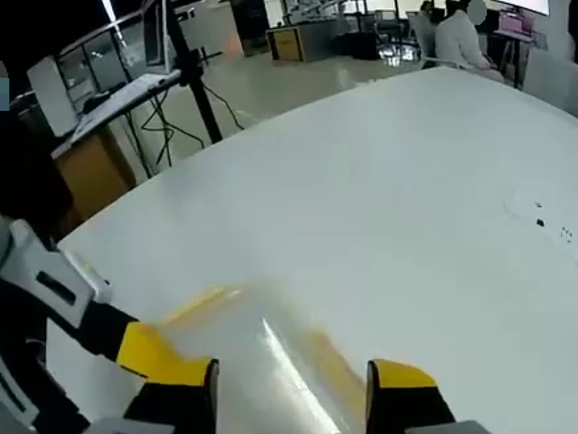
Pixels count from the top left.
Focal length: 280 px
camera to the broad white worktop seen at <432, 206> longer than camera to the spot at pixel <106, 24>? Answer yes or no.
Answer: No
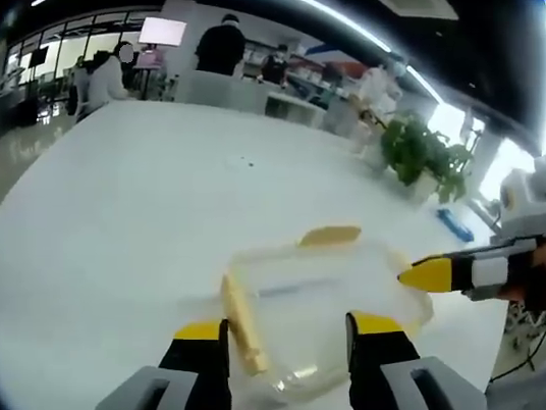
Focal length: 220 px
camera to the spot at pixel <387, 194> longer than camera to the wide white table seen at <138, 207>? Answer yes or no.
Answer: Yes
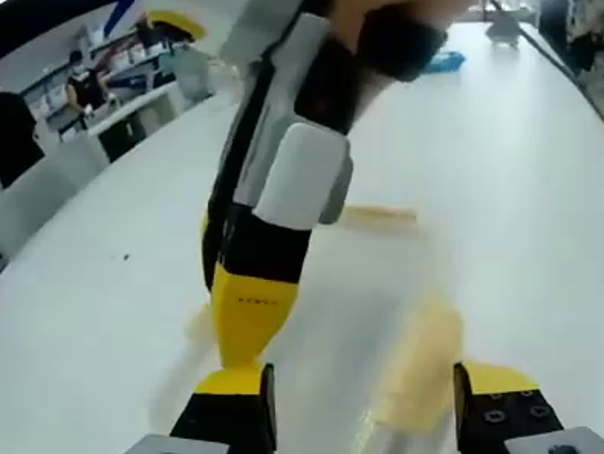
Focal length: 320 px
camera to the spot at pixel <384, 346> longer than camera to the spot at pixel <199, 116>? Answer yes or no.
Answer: No
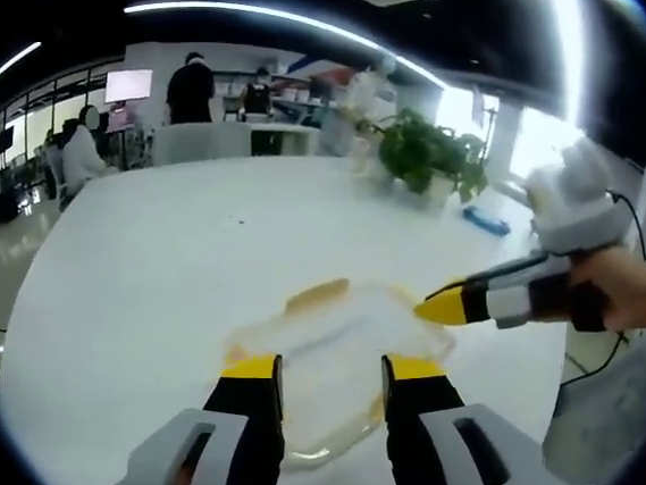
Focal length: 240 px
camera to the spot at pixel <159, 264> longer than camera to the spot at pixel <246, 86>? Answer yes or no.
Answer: No
